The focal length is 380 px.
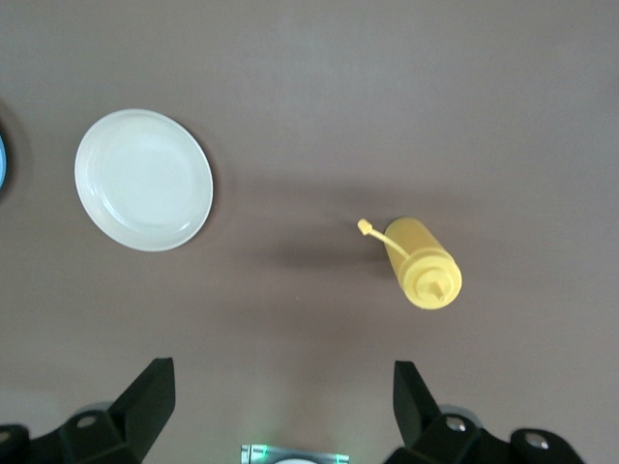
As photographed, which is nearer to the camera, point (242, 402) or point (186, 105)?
point (186, 105)

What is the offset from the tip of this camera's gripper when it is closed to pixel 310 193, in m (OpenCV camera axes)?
(0.009, -0.117, 0.374)

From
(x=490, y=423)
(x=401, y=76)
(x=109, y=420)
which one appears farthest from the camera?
(x=490, y=423)

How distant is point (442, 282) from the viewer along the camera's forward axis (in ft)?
1.256

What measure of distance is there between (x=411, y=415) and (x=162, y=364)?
9.2 centimetres

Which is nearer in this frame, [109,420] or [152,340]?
[109,420]

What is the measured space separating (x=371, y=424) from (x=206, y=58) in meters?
0.637

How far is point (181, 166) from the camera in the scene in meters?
0.533

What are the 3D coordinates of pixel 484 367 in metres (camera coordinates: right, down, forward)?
(0.280, 0.218, 0.604)

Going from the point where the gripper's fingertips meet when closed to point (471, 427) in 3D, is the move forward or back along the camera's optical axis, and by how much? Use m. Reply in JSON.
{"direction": "back", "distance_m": 0.061}

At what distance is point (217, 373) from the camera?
0.637 m

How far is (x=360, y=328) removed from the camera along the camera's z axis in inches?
23.47

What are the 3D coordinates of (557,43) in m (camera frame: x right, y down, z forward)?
(0.308, -0.239, 0.465)

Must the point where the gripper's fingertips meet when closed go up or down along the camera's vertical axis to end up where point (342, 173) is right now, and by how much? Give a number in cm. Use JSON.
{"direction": "up", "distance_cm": 14.4}

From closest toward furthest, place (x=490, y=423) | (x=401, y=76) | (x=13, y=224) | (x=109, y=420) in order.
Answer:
(x=109, y=420) → (x=401, y=76) → (x=13, y=224) → (x=490, y=423)

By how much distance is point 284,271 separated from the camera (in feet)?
1.885

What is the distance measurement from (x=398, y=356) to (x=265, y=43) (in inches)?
19.89

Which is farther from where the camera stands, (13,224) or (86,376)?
(86,376)

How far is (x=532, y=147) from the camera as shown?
0.503 metres

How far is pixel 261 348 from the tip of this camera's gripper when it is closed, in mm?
477

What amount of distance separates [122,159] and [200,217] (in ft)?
0.458

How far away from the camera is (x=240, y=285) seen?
586 mm

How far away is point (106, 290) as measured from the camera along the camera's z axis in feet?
1.980

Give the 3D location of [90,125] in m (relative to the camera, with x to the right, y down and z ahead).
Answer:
(-0.316, -0.155, 0.529)

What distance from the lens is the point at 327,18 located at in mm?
472

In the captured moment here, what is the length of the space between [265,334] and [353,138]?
1.108ft

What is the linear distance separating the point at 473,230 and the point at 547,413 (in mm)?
356
